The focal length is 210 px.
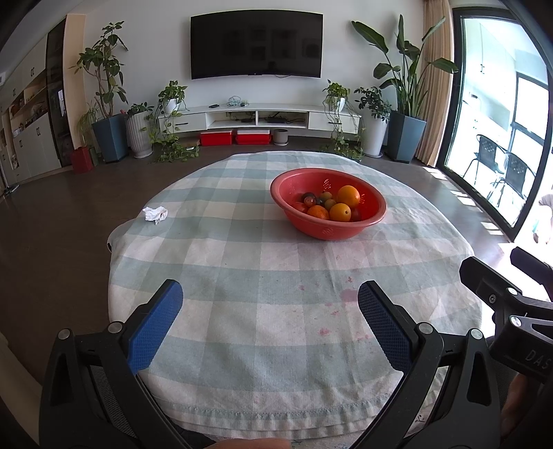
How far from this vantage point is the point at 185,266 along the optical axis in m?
0.29

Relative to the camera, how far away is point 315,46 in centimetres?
160.7

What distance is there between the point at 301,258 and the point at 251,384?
18.9 cm

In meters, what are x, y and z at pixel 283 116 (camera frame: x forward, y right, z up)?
(2.096, 0.142, 1.115)

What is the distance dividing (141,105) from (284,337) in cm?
243.0

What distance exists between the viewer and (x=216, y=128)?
1.99 metres

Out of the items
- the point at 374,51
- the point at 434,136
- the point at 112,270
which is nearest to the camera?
the point at 112,270

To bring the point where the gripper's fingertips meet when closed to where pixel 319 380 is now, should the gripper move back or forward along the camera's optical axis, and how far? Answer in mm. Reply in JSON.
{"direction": "forward", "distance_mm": 36}

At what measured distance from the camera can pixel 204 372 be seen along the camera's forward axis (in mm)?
171

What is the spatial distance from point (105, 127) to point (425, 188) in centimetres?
333.7

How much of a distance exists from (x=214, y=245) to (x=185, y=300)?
104mm

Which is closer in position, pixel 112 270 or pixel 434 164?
pixel 112 270

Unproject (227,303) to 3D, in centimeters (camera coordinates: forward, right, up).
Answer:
(24.4, -5.1, -10.0)

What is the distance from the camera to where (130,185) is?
153.0 cm

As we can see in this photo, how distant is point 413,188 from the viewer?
1.57 meters

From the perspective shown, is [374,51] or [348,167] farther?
[374,51]

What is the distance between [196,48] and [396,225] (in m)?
2.39

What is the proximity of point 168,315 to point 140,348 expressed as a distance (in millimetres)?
30

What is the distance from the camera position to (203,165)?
1.77 metres

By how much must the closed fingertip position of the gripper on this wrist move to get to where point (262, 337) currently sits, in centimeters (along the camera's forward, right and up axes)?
(7.9, -0.8, -9.3)

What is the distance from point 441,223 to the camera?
1.223 feet

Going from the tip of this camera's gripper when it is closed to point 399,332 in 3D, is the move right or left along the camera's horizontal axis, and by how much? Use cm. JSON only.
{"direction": "right", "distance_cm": 5.2}

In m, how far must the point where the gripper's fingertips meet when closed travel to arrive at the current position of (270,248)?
0.19

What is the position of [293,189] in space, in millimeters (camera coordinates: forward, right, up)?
(410, 46, 61)

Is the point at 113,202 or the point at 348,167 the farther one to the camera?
the point at 113,202

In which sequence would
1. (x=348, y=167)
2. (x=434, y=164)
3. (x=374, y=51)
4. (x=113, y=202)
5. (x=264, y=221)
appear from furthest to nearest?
(x=434, y=164)
(x=374, y=51)
(x=113, y=202)
(x=348, y=167)
(x=264, y=221)

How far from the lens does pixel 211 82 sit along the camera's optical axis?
6.158ft
